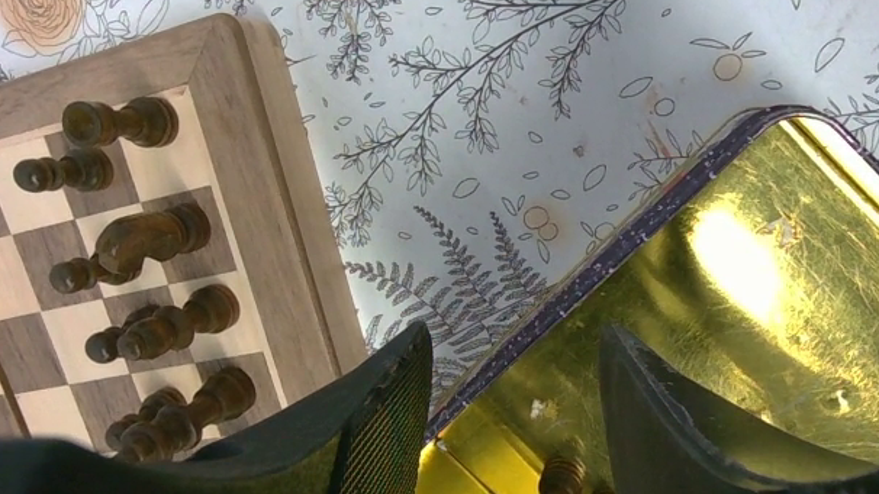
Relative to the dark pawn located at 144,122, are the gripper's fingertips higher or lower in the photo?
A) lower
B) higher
A
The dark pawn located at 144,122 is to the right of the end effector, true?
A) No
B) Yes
A
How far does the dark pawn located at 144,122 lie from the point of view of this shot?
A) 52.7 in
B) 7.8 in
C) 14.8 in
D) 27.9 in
B
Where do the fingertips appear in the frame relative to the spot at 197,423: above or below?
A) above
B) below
A
